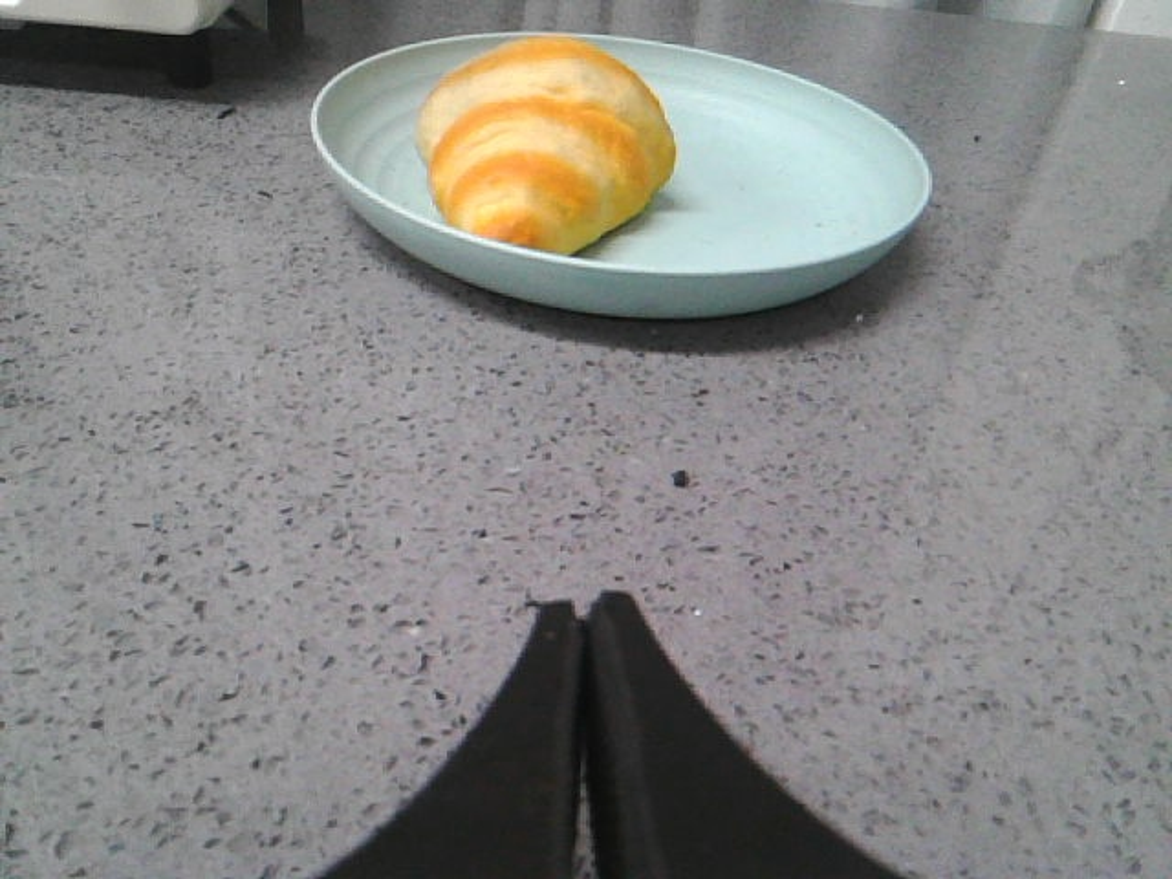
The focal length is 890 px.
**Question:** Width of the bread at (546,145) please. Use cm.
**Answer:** It measures about 7.6 cm.

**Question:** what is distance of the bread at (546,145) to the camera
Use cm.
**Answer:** Somewhere near 25.7 cm.

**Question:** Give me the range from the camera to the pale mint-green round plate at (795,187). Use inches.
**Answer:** 13.0 in or so.

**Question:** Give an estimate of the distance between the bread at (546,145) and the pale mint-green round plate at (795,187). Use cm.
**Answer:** About 11.4 cm.

